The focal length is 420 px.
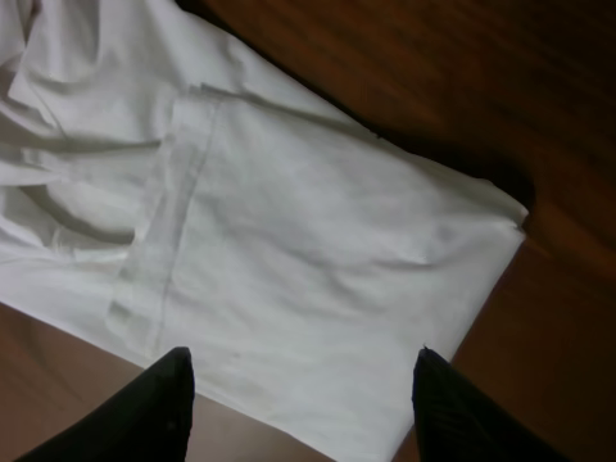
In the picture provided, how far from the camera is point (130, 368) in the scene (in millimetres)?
282

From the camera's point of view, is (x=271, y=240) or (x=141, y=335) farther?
(x=141, y=335)

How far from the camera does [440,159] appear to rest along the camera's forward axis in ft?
0.737

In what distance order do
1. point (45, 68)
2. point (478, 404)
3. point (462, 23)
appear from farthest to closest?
point (45, 68) → point (462, 23) → point (478, 404)

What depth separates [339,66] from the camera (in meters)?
0.224

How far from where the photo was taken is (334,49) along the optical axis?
22.3cm

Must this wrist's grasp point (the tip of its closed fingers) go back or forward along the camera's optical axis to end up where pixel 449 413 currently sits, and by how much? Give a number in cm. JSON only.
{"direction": "back", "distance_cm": 2.2}

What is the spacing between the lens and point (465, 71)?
214 mm

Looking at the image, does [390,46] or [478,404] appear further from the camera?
[390,46]

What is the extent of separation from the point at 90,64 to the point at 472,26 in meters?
0.214

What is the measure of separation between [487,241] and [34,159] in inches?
10.10

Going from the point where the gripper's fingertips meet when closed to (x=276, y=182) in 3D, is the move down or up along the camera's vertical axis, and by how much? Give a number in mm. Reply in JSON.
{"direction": "up", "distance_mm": 62}

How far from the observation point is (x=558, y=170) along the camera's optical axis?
0.712ft

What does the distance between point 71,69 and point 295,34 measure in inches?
5.36

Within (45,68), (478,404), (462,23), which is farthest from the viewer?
(45,68)

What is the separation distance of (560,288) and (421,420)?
18.2cm

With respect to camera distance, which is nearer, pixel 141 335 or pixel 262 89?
pixel 262 89

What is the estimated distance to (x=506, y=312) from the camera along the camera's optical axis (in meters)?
0.236

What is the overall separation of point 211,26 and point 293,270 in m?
0.144

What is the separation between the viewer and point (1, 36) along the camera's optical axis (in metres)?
0.242

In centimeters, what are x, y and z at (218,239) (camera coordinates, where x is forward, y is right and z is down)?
(24.9, -5.3, 0.5)

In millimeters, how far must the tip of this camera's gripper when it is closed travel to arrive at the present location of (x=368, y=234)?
150

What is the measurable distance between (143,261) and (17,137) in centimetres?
11.0

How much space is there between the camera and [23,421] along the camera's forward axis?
30.7cm

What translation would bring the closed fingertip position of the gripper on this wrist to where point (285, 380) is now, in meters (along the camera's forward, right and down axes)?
(0.165, -0.013, 0.059)

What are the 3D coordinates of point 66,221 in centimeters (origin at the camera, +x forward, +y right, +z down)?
(26.1, -15.3, -0.6)

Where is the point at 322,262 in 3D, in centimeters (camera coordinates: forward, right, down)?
(24.4, 0.9, 1.8)
